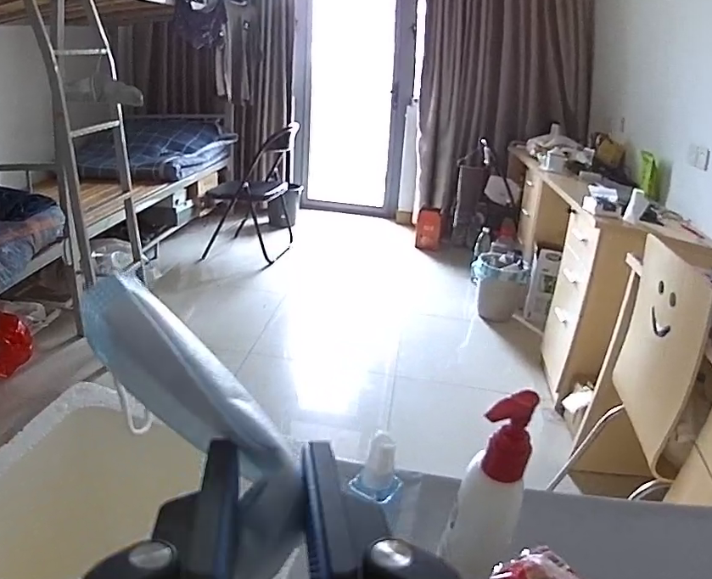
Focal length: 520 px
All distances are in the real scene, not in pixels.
**Question:** What's the straight distance from pixel (466, 355) over to pixel (633, 37)?
**Answer:** 2.05 m

**Question:** What's the straight distance from pixel (675, 230) over to pixel (342, 570)?
**Answer:** 2.04 m

**Question:** What's the straight distance from pixel (197, 143) over to pixel (391, 2)?
**Answer:** 1.73 m

**Question:** Checking: how far is pixel (197, 143) from my camera right now?
**Answer:** 3.18 m

**Question:** Would pixel (342, 570) be more than 0.055 m from the camera in this shot? Reply YES or NO.
**Answer:** YES

**Question:** I'm checking: pixel (675, 230) further than 4 m from the camera? Reply YES or NO.
**Answer:** NO

